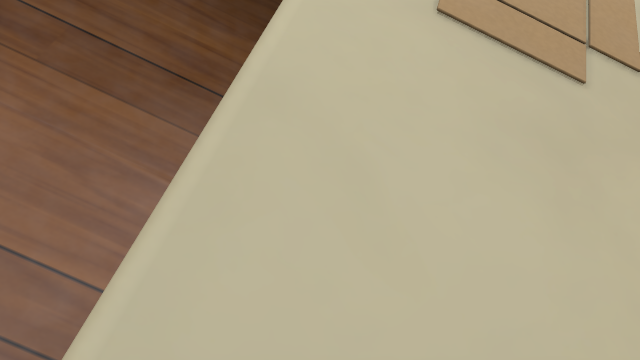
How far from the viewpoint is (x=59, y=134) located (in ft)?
3.726

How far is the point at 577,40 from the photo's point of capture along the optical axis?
1.612ft

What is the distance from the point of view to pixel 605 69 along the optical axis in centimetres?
48.3

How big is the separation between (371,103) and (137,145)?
902mm

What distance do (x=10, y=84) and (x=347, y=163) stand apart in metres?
1.051

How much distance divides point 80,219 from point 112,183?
9.5cm

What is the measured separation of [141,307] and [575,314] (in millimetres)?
231

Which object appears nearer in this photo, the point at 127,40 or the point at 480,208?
the point at 480,208

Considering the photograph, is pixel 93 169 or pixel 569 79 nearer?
pixel 569 79

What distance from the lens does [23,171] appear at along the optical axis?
1.069 m

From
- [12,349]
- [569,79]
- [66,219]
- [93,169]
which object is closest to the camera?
[569,79]

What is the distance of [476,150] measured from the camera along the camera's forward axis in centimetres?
37.6

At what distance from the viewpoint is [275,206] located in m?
0.302

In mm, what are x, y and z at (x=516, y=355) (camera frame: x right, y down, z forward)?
(99, 89, 299)

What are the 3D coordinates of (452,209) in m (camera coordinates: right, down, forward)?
(0.076, 0.017, 0.341)

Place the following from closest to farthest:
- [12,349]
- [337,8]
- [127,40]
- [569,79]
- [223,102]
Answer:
[223,102] < [337,8] < [569,79] < [12,349] < [127,40]

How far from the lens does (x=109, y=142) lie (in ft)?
3.813

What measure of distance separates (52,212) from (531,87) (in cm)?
88.3

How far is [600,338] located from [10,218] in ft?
3.187

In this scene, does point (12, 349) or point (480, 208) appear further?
point (12, 349)

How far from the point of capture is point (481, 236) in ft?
1.105

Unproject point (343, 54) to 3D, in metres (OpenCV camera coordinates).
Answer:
(0.015, -0.082, 0.386)

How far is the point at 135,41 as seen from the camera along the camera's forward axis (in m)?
1.331
